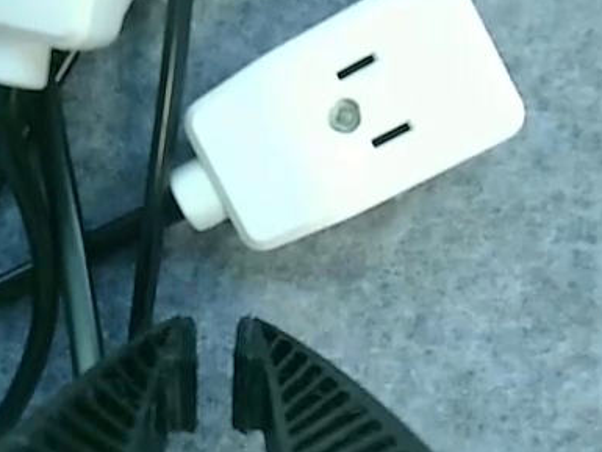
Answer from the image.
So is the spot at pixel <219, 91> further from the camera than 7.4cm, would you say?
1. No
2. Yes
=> 2
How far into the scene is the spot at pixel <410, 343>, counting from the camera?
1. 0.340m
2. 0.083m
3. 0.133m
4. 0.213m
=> 3
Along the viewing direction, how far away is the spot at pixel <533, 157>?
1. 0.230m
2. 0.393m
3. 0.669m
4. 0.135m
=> 4
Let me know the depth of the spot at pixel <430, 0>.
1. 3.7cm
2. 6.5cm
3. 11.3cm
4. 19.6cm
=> 3
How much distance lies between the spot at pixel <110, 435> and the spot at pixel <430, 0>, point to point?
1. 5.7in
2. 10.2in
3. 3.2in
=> 3
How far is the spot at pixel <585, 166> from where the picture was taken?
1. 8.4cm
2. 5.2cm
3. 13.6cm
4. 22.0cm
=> 3
